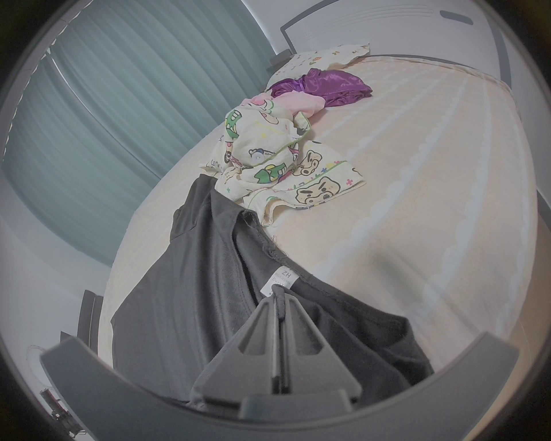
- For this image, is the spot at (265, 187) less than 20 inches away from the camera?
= Yes.
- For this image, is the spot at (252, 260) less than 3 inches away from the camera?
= No.
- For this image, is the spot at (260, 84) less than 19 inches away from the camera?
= No.
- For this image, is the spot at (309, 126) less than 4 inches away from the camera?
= No.
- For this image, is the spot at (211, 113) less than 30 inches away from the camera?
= No.
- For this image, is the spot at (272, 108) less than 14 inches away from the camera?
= Yes.
